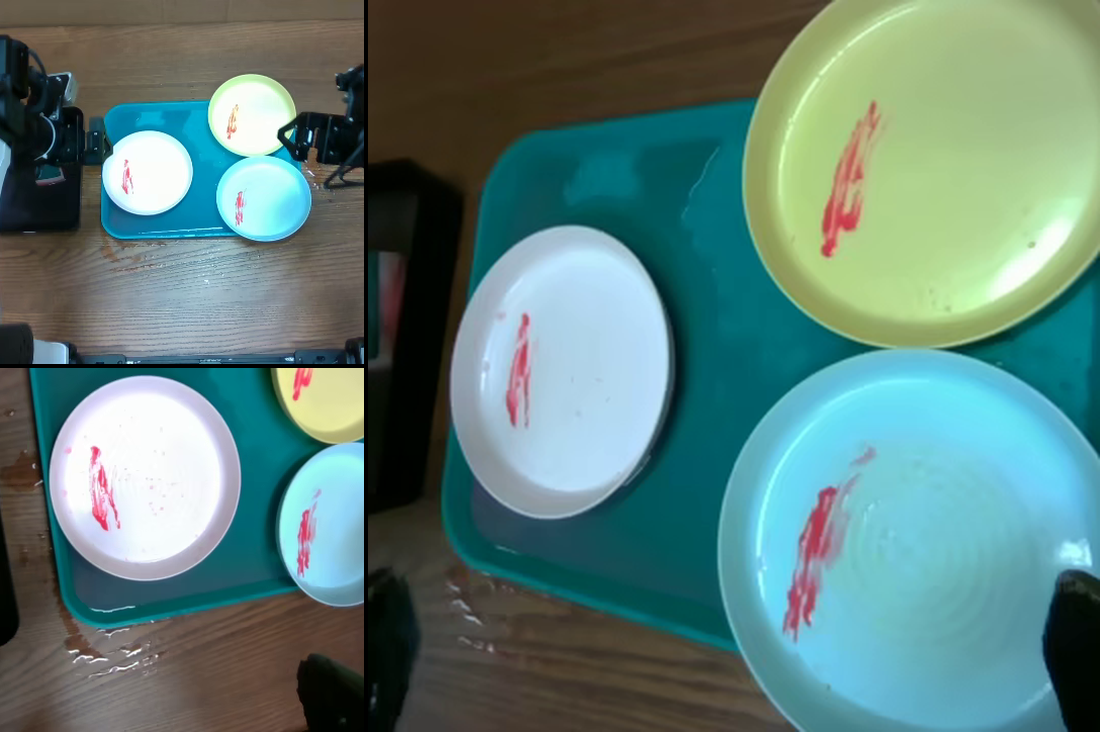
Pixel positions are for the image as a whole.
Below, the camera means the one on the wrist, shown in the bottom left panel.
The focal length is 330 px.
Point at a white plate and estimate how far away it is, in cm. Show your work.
Pixel: (145, 477)
Edges: (49, 478), (239, 478)
Span in the image = 239 − 49 = 190 px
True span ≈ 18.5 cm
Depth = focal length × true span / span in the image = 330 × 18.5 / 190 = 32.1 cm
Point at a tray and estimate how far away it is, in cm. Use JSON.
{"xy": [79, 595], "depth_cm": 32.6}
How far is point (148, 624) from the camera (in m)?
0.36
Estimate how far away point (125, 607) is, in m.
0.34
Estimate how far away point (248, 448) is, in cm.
35.1
